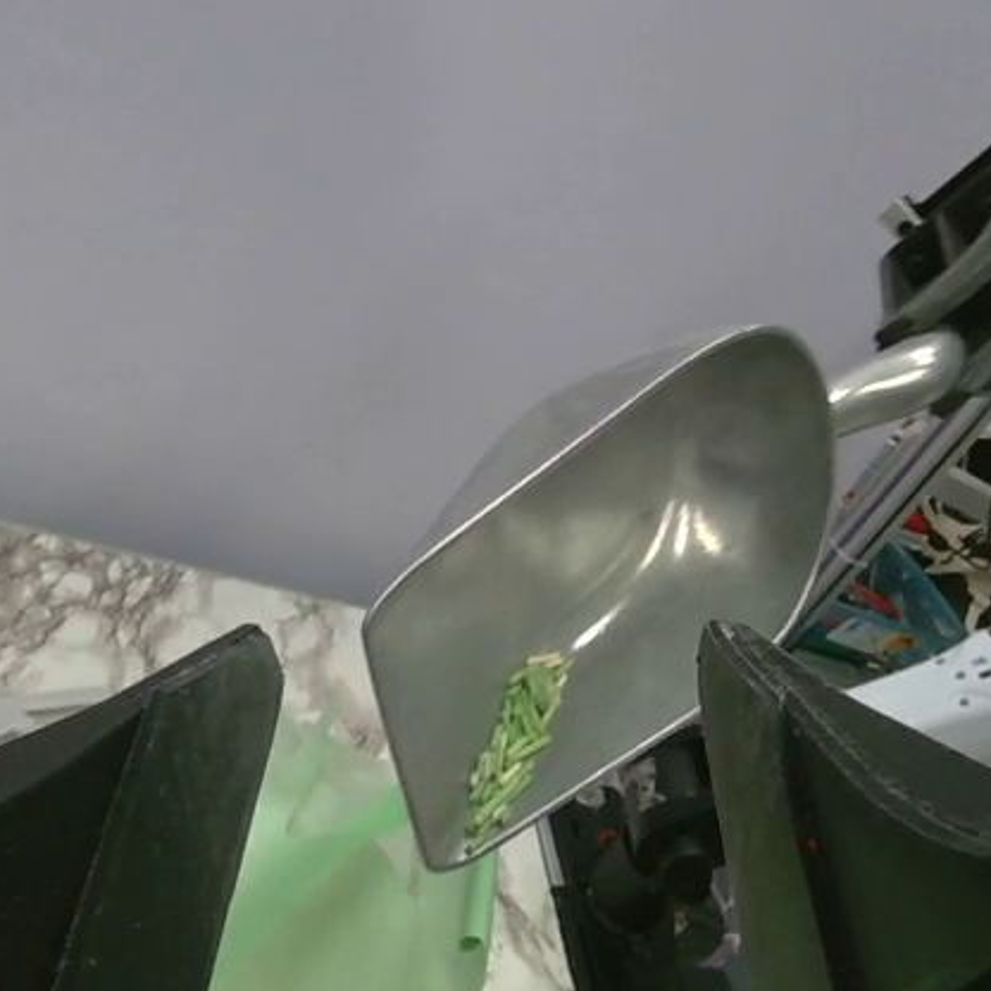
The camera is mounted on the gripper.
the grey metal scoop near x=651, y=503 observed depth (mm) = 211
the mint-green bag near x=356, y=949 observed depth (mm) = 297
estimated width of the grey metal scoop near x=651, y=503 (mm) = 70
